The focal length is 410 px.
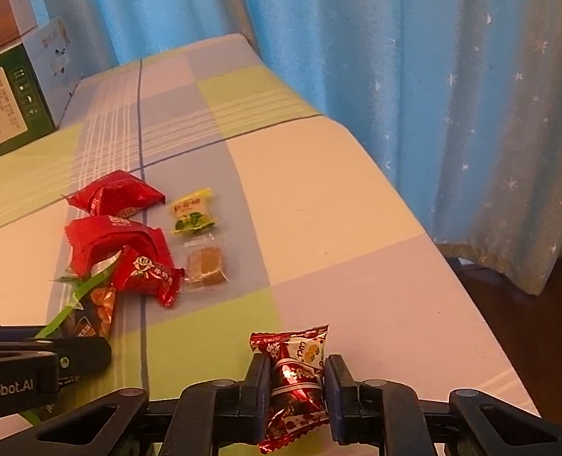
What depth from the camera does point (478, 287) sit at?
1122mm

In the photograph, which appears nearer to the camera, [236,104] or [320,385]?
[320,385]

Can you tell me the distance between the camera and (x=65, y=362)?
16.4cm

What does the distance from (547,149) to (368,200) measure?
31.14 inches

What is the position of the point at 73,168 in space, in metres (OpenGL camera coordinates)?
(-0.204, 0.062, -0.376)

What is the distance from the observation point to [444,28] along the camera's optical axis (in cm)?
70.7

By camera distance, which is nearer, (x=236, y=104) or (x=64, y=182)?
(x=64, y=182)

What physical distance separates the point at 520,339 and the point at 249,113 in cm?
98.2

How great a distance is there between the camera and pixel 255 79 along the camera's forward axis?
1.522 ft

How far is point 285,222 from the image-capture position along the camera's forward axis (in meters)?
0.269

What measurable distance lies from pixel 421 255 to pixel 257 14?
2.041 feet

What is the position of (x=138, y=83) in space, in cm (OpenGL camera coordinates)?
(-19.8, 20.4, -53.9)

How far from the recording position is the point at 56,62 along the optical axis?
520mm

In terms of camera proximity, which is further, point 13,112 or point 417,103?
point 417,103

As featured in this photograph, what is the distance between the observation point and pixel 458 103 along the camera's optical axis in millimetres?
830

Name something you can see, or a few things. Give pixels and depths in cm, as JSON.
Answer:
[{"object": "small dark-red foil candy", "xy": [292, 381], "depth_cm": 13.2}]

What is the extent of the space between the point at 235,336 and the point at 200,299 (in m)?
0.036

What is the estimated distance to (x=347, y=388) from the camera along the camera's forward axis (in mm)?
104
